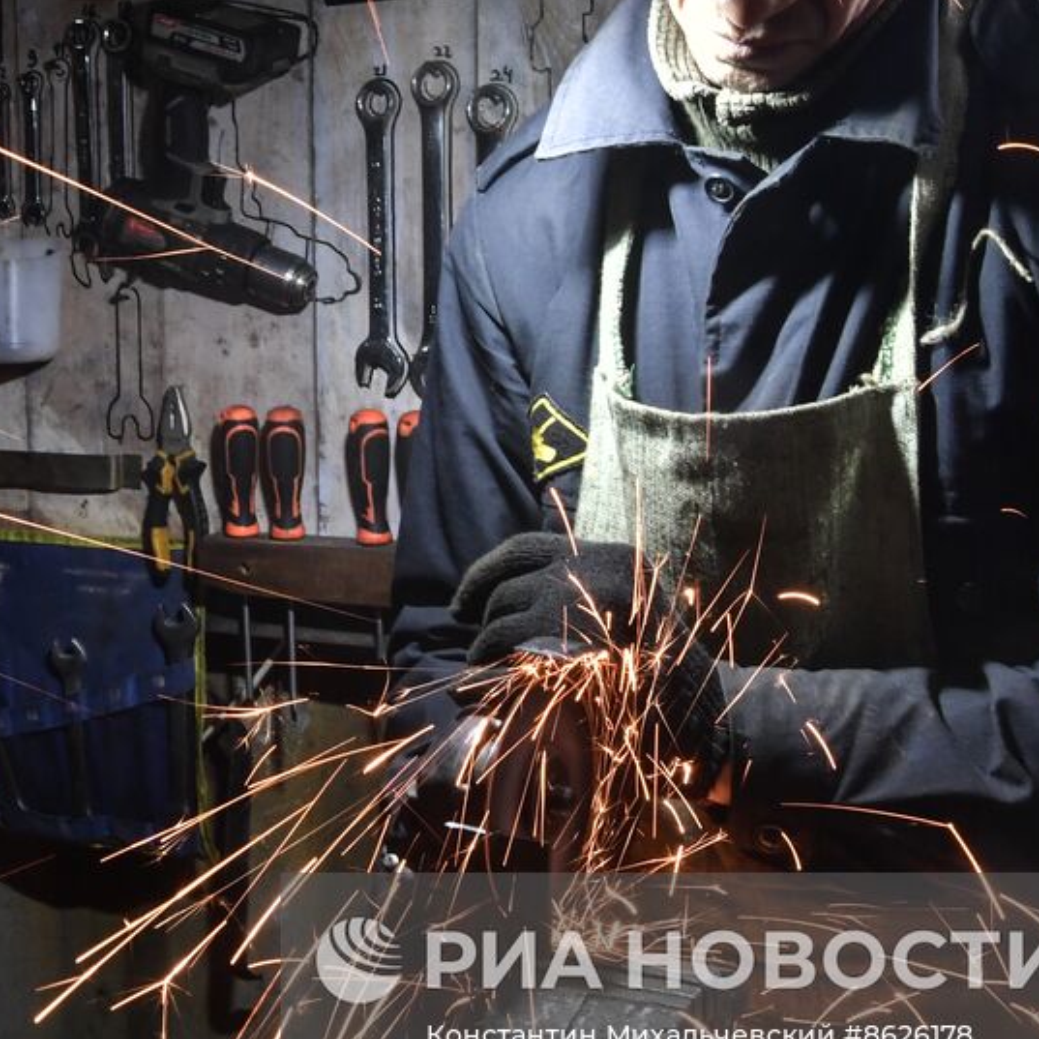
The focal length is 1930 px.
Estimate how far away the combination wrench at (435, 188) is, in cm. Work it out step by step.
Edges: (426, 59), (424, 396)
Actual size parallel to the image plane ~ 35.6 cm
Size in pixels = sqrt((426 - 424)**2 + (396 - 59)**2) = 337 px
Depth = focal length * actual size / size in pixels = 1930 * 35.6 / 337 = 203.9 cm
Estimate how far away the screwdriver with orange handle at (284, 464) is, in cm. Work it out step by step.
Edges: (284, 405), (284, 540)
Actual size parallel to the image plane ~ 15.1 cm
Size in pixels = 540 - 405 = 135 px
Depth = focal length * actual size / size in pixels = 1930 * 15.1 / 135 = 215.9 cm
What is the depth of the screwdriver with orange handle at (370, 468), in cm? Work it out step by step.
Edges: (368, 407), (368, 546)
Actual size parallel to the image plane ~ 15.1 cm
Size in pixels = 546 - 407 = 139 px
Depth = focal length * actual size / size in pixels = 1930 * 15.1 / 139 = 209.7 cm
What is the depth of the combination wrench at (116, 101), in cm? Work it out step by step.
Edges: (115, 16), (117, 186)
Actual size parallel to the image plane ~ 19.5 cm
Size in pixels = sqrt((117 - 115)**2 + (186 - 16)**2) = 170 px
Depth = focal length * actual size / size in pixels = 1930 * 19.5 / 170 = 221.4 cm
